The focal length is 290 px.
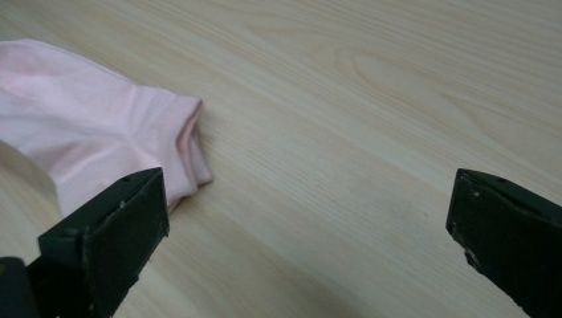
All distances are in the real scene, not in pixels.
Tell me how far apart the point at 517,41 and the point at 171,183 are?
0.273 m

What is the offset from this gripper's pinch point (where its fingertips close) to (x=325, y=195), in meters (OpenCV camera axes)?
(0.017, 0.015, 0.055)

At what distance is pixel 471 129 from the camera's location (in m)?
0.185

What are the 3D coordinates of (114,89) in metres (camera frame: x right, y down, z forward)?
(-0.115, -0.048, 0.198)

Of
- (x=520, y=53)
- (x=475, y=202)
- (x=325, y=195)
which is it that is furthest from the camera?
(x=520, y=53)

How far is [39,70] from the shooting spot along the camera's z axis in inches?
8.12

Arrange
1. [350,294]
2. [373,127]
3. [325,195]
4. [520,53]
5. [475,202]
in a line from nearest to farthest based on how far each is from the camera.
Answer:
1. [475,202]
2. [350,294]
3. [325,195]
4. [373,127]
5. [520,53]

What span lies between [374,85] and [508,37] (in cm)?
12.0

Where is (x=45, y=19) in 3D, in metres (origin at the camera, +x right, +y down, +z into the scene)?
(-0.211, -0.125, 0.257)

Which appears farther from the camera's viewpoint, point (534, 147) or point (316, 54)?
point (316, 54)

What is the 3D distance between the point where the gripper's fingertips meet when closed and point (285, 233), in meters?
0.057

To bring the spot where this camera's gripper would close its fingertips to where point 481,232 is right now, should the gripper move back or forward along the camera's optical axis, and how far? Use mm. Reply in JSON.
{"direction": "back", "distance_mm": 37}

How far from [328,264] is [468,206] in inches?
3.36

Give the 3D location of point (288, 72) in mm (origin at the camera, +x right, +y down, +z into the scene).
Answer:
(6, -64, 214)

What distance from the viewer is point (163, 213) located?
0.086 metres

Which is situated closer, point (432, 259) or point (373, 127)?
point (432, 259)

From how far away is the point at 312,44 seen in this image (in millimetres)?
228

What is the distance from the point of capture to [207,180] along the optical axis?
172mm

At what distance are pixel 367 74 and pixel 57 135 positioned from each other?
21.1cm

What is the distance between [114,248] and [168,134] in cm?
11.9

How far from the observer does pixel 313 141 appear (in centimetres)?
18.5

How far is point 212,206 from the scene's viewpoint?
0.166 meters

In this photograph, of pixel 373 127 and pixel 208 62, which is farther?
pixel 208 62

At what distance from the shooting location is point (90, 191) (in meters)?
0.170

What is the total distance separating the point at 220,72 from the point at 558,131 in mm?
229

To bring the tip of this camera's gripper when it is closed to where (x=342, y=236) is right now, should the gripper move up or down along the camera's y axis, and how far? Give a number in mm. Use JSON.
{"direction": "down", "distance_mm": 35}

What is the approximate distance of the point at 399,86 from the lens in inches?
8.01
